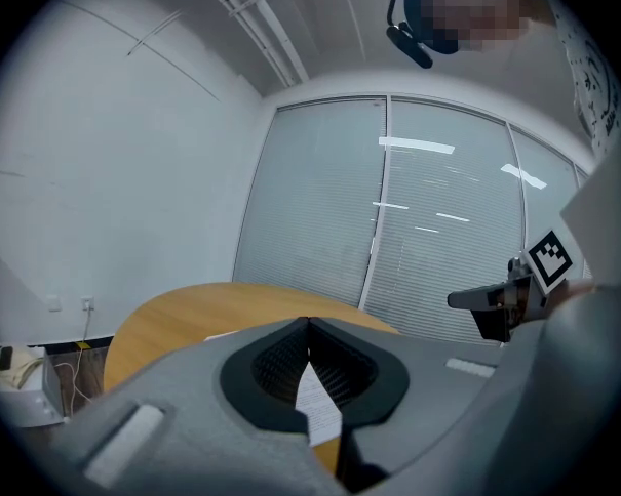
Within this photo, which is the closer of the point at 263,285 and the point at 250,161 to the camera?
the point at 263,285

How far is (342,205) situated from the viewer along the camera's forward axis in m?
1.015

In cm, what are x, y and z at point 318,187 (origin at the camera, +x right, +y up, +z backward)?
(6.1, 44.6, -108.2)

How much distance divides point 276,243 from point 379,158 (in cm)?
97.4

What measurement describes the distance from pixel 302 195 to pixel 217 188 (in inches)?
29.93

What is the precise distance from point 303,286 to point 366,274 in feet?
1.433

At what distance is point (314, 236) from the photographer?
106.5 centimetres

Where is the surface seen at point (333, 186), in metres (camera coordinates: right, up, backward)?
(0.161, 0.440, -1.046)

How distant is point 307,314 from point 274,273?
0.576 metres

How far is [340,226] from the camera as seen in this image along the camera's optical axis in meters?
1.010

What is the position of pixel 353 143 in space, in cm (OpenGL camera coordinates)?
(32.7, 78.1, -101.0)

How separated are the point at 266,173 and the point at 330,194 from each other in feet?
2.072

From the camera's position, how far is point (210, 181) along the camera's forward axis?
3.638 ft

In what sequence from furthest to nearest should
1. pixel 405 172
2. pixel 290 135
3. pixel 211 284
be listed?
1. pixel 290 135
2. pixel 405 172
3. pixel 211 284

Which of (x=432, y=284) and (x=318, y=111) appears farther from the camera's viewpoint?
(x=318, y=111)

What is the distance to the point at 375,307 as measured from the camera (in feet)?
2.925

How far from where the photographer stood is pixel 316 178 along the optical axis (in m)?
1.092

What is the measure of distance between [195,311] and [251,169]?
4.223ft

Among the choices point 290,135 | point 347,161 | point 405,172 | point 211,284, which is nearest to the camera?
point 211,284

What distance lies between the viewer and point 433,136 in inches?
31.57

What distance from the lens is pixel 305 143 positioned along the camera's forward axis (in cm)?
114.9

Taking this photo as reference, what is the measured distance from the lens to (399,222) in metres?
0.877

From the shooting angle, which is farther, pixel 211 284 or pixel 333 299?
pixel 333 299
